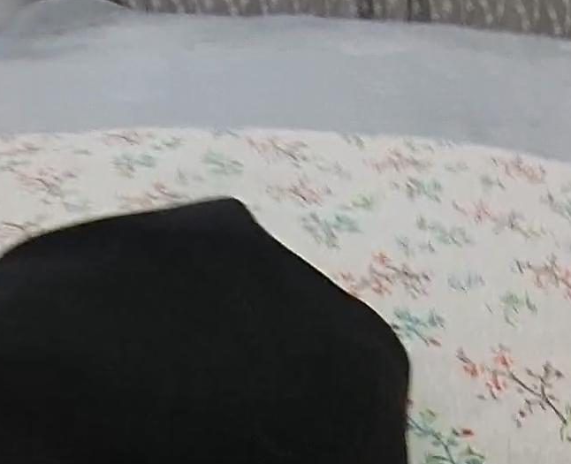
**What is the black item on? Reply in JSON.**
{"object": "black item", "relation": "on", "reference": "floral cloth"}

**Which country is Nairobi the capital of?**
Kenya

**What's the z-distance of pixel 13,174 from the camera?**
56.2 cm

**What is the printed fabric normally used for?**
Covering a bed or table

**Please identify which of pixel 501,381 and the point at 162,372 is nearest the camera.**
The point at 162,372

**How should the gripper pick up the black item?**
Pinch it gently near an edge and lift slowly, without dragging what is beneath it.

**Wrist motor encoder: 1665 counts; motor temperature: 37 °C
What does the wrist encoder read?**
The wrist motor encoder reads 1665 counts.

